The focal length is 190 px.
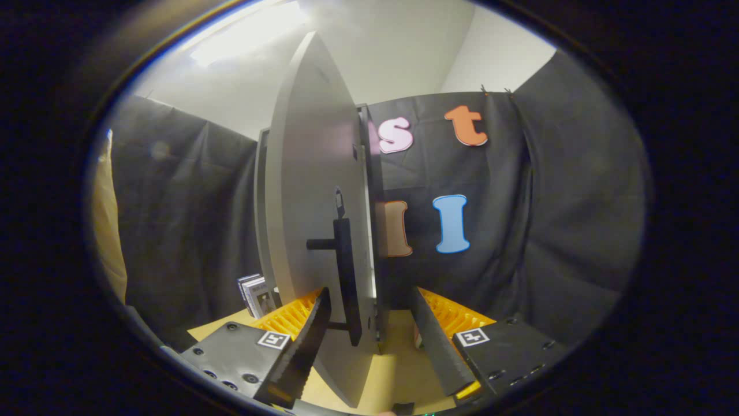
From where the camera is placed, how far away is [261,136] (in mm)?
538

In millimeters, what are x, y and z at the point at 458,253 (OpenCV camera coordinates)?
(372, 195, 768)

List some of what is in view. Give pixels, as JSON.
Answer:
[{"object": "cabinet door", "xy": [306, 190]}]

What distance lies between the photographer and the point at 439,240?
803mm

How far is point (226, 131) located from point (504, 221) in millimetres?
1685

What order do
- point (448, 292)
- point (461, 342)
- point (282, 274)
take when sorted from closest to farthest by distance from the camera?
point (461, 342)
point (282, 274)
point (448, 292)

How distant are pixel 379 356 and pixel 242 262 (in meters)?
0.952

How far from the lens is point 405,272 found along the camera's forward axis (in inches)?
34.21

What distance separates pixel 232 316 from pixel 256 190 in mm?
856

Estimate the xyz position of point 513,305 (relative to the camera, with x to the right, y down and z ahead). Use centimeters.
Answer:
(67.4, 50.2, 62.3)

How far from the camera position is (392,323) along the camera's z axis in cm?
67.1

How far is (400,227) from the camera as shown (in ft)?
2.791

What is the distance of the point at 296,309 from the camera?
10.7cm

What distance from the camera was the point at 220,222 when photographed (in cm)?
84.0

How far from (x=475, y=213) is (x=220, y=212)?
4.424ft

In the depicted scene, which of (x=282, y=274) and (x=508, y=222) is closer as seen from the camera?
(x=282, y=274)

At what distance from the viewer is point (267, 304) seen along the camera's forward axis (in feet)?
2.394

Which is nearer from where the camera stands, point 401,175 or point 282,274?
point 282,274
